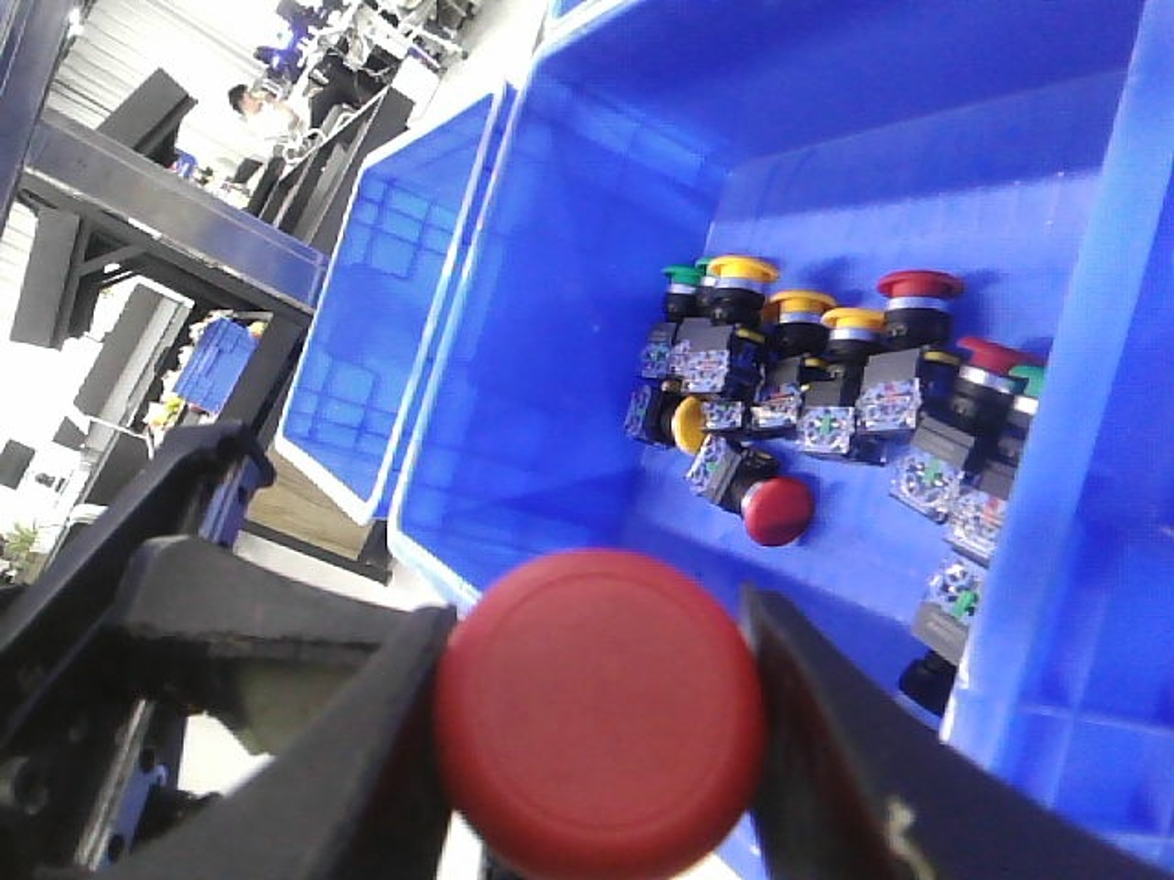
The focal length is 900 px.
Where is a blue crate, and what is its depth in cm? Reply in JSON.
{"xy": [353, 404], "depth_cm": 97.5}
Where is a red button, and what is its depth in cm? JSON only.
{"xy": [600, 728], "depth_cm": 9.4}
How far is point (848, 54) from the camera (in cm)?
44.2
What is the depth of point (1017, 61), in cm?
40.5
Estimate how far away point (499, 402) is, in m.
0.572
